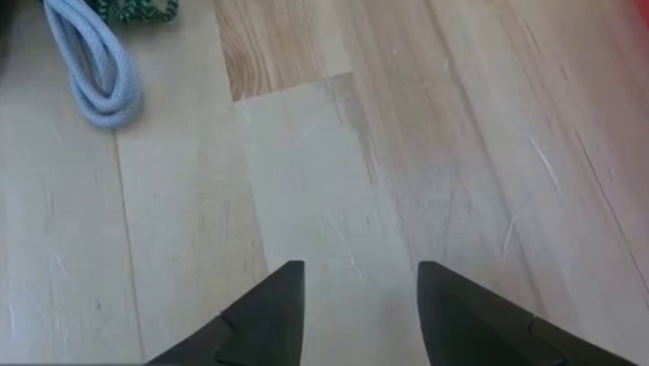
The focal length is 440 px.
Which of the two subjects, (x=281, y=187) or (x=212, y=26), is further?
(x=212, y=26)

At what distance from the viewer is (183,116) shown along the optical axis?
15.9 centimetres

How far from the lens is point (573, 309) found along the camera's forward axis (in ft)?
0.430

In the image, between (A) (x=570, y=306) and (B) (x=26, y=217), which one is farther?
(B) (x=26, y=217)

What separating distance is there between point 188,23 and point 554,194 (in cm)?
14.4

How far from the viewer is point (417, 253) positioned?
13.9 cm

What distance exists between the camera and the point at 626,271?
0.437ft

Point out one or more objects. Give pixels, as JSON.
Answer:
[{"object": "pale cord", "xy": [89, 48]}]

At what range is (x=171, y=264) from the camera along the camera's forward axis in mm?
144

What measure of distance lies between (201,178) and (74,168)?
4.7 centimetres

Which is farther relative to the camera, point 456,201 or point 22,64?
point 22,64

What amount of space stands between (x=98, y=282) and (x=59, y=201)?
0.033 m

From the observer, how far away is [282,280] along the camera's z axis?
0.090m

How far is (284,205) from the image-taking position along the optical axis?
0.482ft

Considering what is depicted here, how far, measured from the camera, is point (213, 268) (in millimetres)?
142

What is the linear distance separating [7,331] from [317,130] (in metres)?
0.121

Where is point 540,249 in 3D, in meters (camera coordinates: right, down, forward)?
(0.067, 0.021, 0.137)

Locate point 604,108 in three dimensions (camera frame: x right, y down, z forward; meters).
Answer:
(0.094, -0.025, 0.149)
